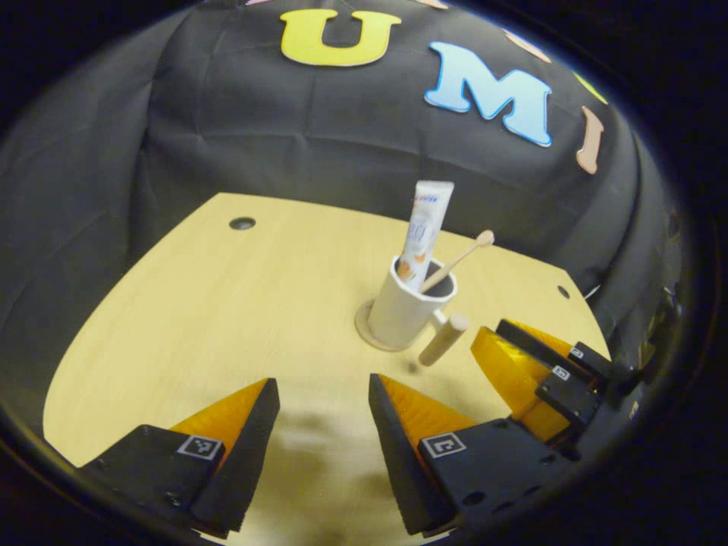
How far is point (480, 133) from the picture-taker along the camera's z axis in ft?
1.581

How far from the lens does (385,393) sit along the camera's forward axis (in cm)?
11.0

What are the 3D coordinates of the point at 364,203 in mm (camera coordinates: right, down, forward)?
(6, -207, 619)

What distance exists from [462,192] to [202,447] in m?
0.699

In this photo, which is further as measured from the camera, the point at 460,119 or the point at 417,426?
the point at 460,119

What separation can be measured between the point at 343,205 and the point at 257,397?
1.951ft

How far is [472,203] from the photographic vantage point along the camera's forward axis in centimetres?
58.4

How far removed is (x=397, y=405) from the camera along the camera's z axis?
0.325 ft

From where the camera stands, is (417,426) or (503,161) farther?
(503,161)

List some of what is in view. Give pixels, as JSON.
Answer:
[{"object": "pale wooden desktop", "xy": [225, 311]}, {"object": "round wooden handle", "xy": [444, 340]}, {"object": "toothpaste", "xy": [422, 231]}, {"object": "toothbrush", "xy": [460, 259]}, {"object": "round coaster", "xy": [365, 336]}, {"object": "white cup", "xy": [401, 312]}]

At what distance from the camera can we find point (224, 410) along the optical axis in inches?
3.07

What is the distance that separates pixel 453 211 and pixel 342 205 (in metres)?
0.304

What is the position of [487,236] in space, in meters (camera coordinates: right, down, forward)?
(0.143, -0.047, 0.251)

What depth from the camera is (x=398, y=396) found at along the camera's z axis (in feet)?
0.352

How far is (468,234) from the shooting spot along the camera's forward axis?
2.051 feet

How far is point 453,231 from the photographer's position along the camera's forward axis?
644 millimetres

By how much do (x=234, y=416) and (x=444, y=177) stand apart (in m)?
0.667
